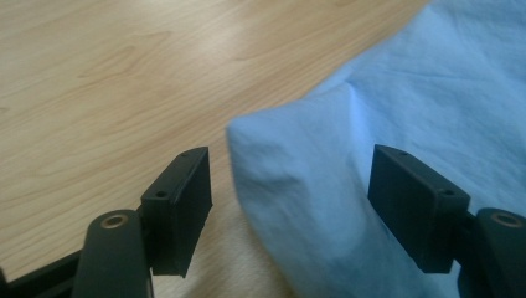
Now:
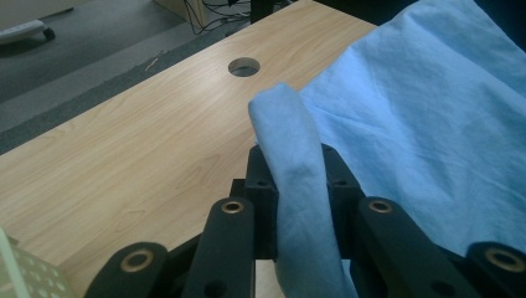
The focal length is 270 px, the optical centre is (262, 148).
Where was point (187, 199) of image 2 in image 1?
[96, 95]
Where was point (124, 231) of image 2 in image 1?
out of view
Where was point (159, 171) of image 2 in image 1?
[57, 51]
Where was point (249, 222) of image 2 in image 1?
on the gripper
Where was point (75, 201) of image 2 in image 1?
out of view
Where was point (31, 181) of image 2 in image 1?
out of view
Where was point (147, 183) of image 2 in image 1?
[29, 65]
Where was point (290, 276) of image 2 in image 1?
on the gripper
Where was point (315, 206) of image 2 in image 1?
moved
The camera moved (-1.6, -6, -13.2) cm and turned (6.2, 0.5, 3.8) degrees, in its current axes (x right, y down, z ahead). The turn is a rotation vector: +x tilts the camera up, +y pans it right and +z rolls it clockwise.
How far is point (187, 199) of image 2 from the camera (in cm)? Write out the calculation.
Same point in image 1: (96, 95)
Lens distortion: small
With the camera's turn undone = (96, 95) rotated by (-6.2, -0.5, -3.8) degrees = (93, 136)
Shift in x = 93 - 187 = -94 px
Pixels from centre = 93 - 262 = -169 px
Depth = (focal length * move right - pixels from centre * move ahead) / shift = (270 * (-1.6) - (-169) * (-13.2)) / (-94) = (-432 - 2230.8) / (-94) = -2662.8 / (-94) = 28.3 cm
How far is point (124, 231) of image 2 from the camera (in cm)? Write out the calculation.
Same point in image 1: out of view, so can't triangulate
Depth ~ 26.1 cm
